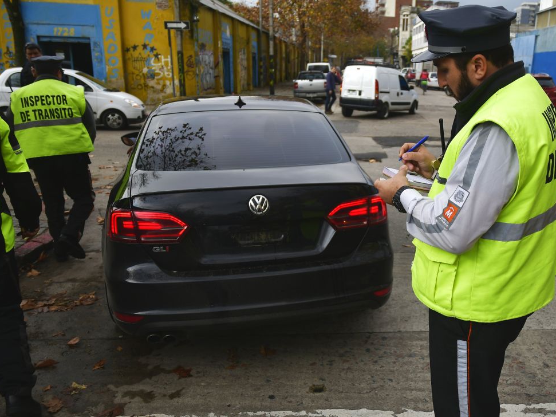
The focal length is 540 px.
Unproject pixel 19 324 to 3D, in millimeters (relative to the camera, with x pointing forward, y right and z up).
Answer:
(2872, -1382, -620)

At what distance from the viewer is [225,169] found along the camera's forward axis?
10.8ft

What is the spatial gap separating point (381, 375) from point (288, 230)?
1.04 meters

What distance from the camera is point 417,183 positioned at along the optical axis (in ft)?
6.74

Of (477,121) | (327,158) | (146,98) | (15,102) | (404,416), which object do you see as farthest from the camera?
(146,98)

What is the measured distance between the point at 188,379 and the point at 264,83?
39097 millimetres

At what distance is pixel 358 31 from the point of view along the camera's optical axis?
47.7 meters

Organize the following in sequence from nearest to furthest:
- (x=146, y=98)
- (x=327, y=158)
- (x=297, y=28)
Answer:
(x=327, y=158)
(x=146, y=98)
(x=297, y=28)

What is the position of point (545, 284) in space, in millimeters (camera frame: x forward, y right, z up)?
(1782, 887, -252)

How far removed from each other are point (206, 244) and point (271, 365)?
928 millimetres

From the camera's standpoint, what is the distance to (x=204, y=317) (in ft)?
9.96

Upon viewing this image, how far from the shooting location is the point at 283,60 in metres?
51.4

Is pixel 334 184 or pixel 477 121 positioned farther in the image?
pixel 334 184

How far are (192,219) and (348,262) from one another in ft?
3.17

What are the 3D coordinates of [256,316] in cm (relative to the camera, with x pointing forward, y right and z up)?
(310, -13, -62)

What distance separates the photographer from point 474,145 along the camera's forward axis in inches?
63.4

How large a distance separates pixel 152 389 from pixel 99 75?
20.1 meters

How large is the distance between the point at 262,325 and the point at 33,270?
2892 mm

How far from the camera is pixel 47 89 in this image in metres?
4.81

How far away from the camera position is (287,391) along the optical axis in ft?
10.1

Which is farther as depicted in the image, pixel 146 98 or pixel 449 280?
pixel 146 98

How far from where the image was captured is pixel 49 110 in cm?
485

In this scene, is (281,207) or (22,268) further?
(22,268)
